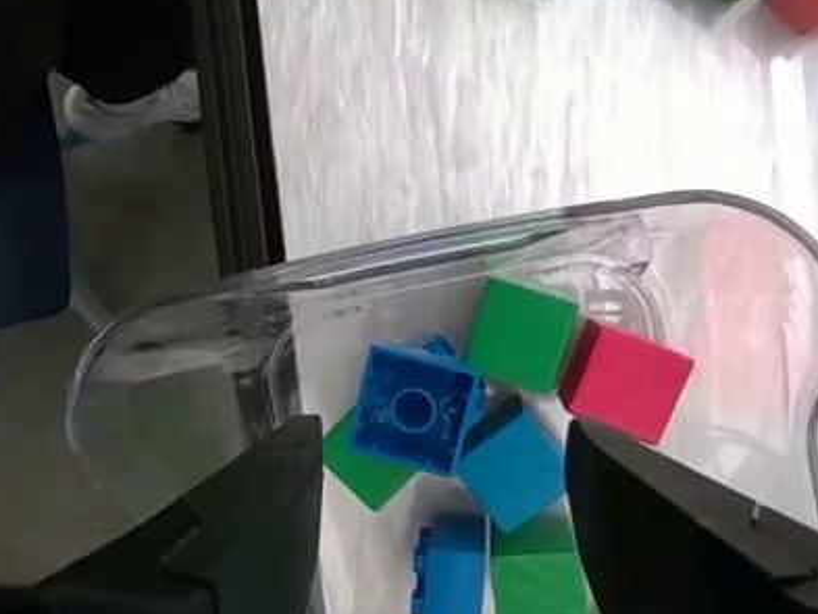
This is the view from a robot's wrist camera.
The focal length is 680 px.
1. If this photo were printed on clear film and viewed from the back, would the red block at column 627, row 373 be on the left or right of the small blue square block at column 452, row 542?
left
2. With columns numbered from the right edge, is the column shift that would bring the red block at column 627, row 373 to the centre positive or negative?
positive
3. If the items were listed from top to bottom as they appear in the image, would the small blue square block at column 452, row 542 come after the long green block at column 525, row 321?
yes
4. If pixel rows were numbered from the bottom of the photo upward, which of the small blue square block at column 452, row 542 or the long green block at column 525, row 321 would sit on a lower-numbered row?
the small blue square block
